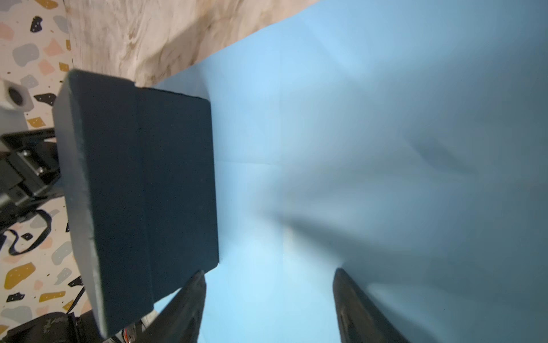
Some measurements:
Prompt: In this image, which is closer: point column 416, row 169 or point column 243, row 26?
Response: That's point column 416, row 169.

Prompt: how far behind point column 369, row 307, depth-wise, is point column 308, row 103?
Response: It's 1.0 inches deeper.

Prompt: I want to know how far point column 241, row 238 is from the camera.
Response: I'd estimate 5.5 inches.

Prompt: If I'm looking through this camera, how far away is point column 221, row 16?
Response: I'd say 5.0 inches.

